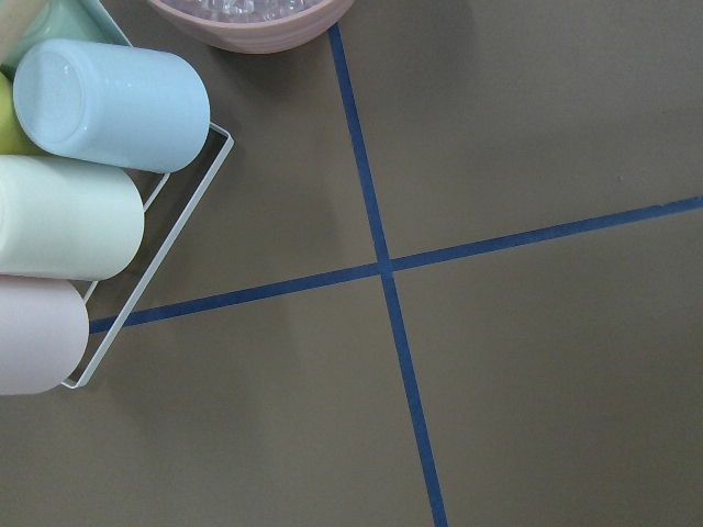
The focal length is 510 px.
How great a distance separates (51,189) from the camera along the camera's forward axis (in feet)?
0.85

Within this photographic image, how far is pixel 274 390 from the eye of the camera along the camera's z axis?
391 millimetres

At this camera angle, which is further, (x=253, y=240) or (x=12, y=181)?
(x=253, y=240)

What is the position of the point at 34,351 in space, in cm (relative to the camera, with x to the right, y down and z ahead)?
(-17.0, 4.6, 27.3)

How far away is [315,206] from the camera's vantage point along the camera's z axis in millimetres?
408

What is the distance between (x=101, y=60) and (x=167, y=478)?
0.950 feet

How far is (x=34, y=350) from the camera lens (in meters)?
0.27

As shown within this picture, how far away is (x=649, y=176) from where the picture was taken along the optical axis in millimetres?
420

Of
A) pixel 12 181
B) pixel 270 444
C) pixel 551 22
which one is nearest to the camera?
pixel 12 181

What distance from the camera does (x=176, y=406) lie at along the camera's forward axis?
387 millimetres

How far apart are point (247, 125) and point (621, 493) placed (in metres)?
0.41

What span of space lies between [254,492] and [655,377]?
1.057 feet

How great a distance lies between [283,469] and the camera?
0.38 m

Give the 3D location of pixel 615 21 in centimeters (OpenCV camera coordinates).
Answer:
(22.5, -21.0, 43.5)

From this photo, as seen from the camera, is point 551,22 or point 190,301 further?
point 551,22

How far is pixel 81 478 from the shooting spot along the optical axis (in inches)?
14.91

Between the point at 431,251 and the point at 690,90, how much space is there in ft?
0.86

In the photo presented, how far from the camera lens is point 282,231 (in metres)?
0.41

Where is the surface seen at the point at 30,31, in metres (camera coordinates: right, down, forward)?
(-0.164, -0.120, 0.258)

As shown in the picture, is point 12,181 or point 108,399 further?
point 108,399

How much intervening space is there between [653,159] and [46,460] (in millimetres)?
532

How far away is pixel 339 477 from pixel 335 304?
130 mm

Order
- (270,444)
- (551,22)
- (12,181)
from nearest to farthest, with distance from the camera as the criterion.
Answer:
(12,181) < (270,444) < (551,22)
